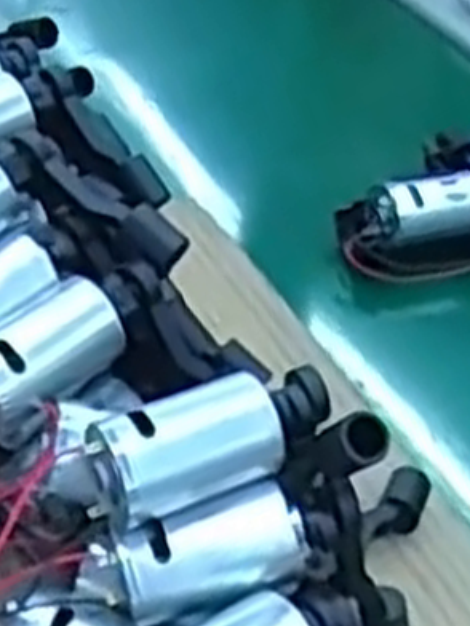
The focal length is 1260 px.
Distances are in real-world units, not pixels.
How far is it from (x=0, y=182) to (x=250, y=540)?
6.40 inches

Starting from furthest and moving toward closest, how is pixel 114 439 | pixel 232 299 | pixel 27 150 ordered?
pixel 232 299
pixel 27 150
pixel 114 439

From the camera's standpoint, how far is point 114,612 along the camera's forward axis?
43.5 cm

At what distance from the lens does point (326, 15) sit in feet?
3.520

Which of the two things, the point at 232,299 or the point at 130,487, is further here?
the point at 232,299

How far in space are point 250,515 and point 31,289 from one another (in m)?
0.120

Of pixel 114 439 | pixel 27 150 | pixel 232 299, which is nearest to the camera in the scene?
pixel 114 439

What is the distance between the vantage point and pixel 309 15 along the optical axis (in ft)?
3.557

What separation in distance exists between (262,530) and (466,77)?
59.8cm

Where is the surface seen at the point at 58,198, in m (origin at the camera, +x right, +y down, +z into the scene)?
(-0.069, -0.045, 0.490)

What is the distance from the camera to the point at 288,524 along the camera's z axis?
0.428 m

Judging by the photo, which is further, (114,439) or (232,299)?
(232,299)

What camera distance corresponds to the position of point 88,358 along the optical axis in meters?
0.462

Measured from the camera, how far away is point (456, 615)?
49.1 cm

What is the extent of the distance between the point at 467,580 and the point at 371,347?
0.659 meters

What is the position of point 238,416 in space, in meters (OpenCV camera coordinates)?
(0.001, 0.033, 0.420)

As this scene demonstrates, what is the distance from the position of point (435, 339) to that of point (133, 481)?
777 mm

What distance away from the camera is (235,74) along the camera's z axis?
3.720 feet

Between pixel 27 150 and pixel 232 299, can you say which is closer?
pixel 27 150

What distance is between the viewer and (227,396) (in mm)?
422

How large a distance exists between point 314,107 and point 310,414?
70.7 cm

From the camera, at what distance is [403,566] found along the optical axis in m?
0.503

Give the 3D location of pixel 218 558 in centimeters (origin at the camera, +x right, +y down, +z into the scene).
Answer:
(-0.6, 7.8, 41.8)
